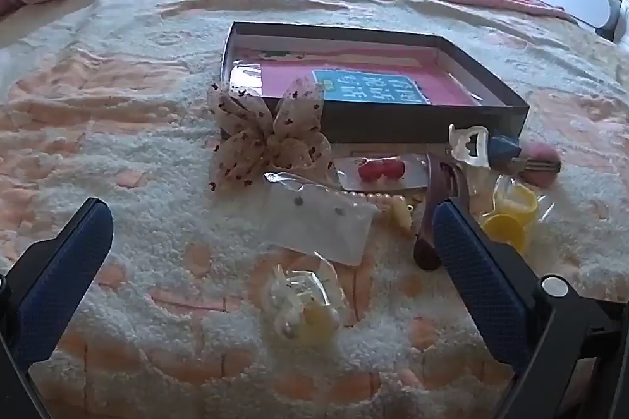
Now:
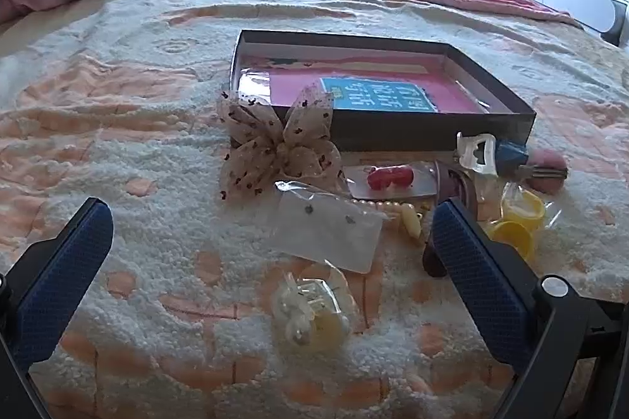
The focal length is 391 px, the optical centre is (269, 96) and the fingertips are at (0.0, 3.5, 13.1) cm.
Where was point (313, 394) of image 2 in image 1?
[303, 388]
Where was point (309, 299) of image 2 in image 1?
[298, 291]
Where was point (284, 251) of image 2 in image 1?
[274, 243]
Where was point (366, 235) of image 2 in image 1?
[357, 227]
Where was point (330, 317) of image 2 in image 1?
[319, 310]
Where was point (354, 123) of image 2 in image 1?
[345, 115]
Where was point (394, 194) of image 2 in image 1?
[385, 186]
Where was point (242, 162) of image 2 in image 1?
[232, 153]
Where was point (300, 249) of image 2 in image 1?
[290, 241]
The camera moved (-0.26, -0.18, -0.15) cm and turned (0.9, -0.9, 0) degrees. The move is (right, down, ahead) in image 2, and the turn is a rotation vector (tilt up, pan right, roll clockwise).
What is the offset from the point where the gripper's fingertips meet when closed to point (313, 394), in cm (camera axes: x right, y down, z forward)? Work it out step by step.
In image 1: (303, 388)
Lens distortion: too large to triangulate
Depth: about 14.8 cm
Right of the camera: about 2.1 cm
Down from the camera: about 14.4 cm
Offset = (right, down, depth) - fingertips = (2.1, 14.4, 14.8) - (0.0, 3.5, 13.1) = (2.1, 10.9, 1.7) cm
Between the fingers? no
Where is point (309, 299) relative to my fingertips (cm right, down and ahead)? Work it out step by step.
In image 1: (298, 291)
Lens distortion: too large to triangulate
Depth: about 17.2 cm
Right of the camera: about 2.0 cm
Down from the camera: about 9.9 cm
Offset = (right, down, depth) - fingertips = (2.0, 9.9, 17.2) - (0.0, 3.5, 13.1) = (2.0, 6.4, 4.1) cm
Between the fingers? no
